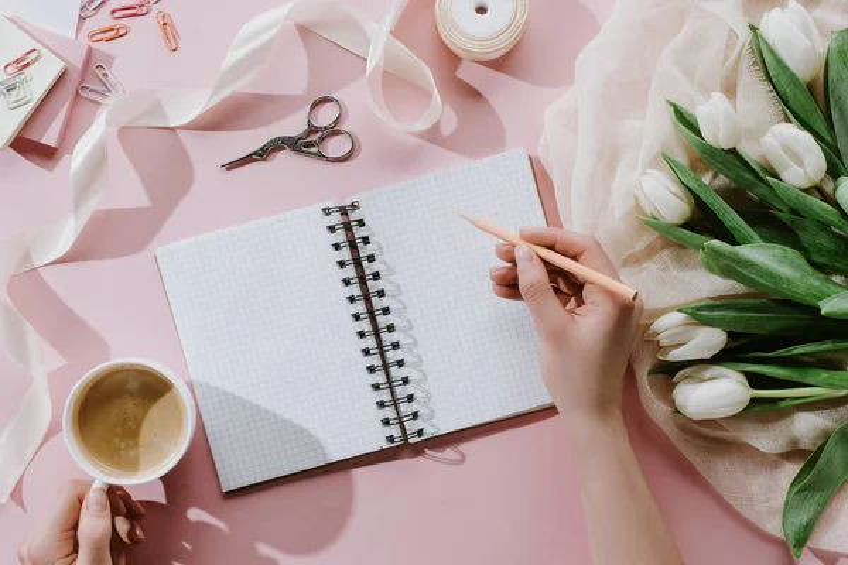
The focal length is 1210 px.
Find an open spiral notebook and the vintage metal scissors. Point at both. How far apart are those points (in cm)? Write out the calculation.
Open spiral notebook: at (355, 322), depth ~ 99.5 cm
Vintage metal scissors: at (304, 139), depth ~ 100.4 cm
Gap in the image plane ~ 15.8 cm
Depth gap = 100.4 - 99.5 = 0.9 cm
Total distance = sqrt(gap in the image plane**2 + depth gap**2) = sqrt(15.8**2 + 0.9**2) = 15.8 cm
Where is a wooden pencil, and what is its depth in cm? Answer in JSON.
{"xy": [557, 259], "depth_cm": 87.6}
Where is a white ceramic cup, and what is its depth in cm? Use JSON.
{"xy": [149, 472], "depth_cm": 94.0}
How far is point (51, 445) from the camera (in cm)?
100.6
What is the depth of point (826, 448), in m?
0.89
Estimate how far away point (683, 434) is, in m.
0.96
